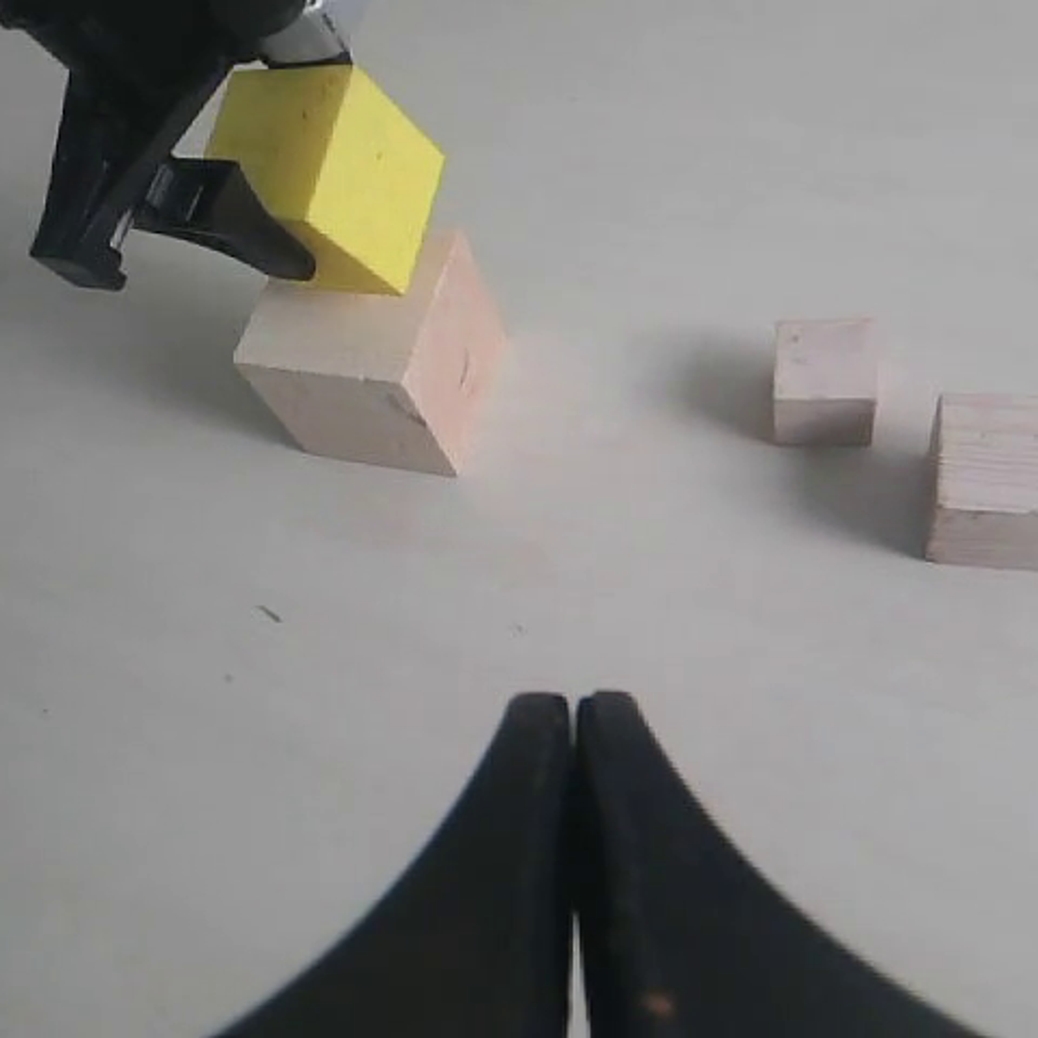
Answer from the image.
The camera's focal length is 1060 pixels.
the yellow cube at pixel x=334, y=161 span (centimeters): 9
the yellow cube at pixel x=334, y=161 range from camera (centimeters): 37
